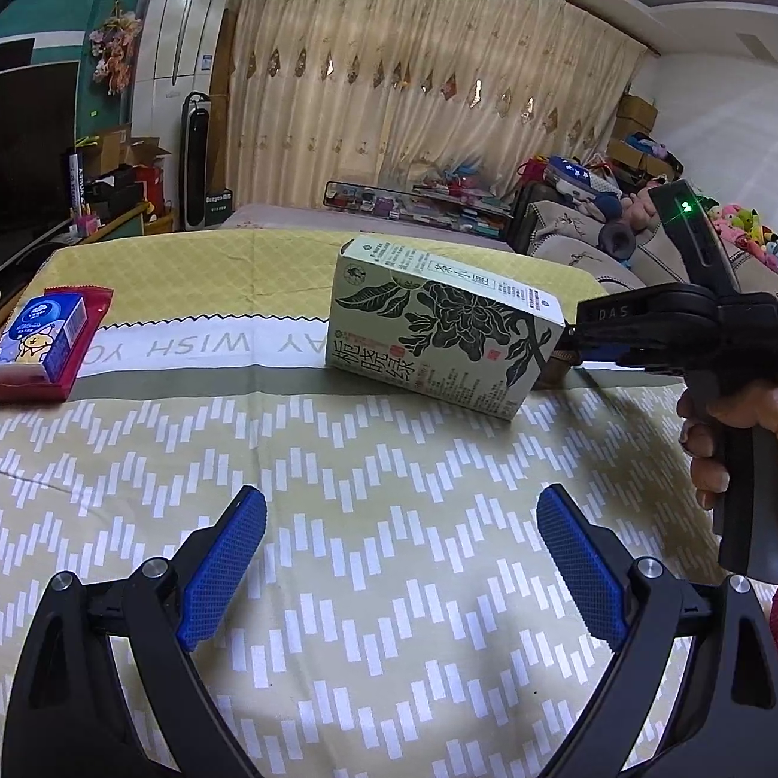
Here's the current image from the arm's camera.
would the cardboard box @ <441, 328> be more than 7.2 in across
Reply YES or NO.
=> NO
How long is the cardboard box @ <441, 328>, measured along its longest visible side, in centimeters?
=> 11.8 cm
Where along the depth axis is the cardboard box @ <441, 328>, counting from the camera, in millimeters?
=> 184 mm
